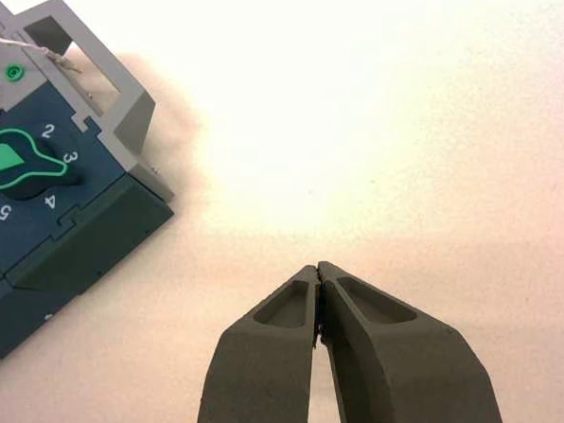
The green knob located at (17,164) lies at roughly 25.1 cm from the camera.
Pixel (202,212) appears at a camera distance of 34.6 cm.
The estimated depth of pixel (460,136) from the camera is 34.1 cm.
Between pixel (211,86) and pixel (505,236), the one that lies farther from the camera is pixel (211,86).
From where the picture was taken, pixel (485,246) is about 31.6 cm away.
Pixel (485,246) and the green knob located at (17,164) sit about 33.7 cm from each other.
